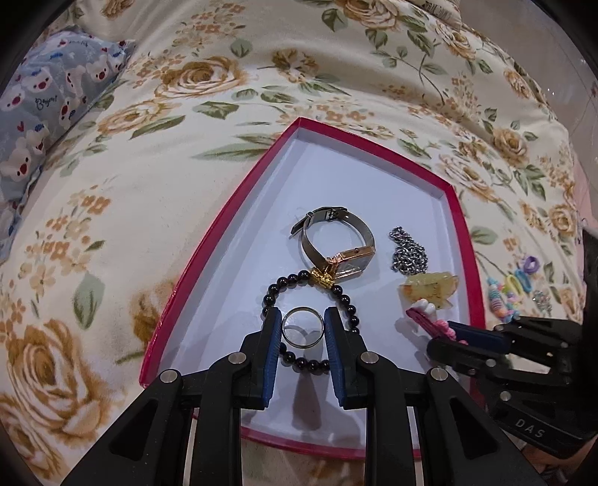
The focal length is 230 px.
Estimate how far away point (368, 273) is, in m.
0.173
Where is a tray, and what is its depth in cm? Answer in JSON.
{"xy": [318, 164], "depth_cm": 23.5}
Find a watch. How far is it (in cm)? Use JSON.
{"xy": [351, 262], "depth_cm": 15.5}
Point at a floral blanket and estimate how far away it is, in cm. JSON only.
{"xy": [133, 186], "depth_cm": 19.1}
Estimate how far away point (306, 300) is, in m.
0.149
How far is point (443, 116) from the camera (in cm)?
44.0
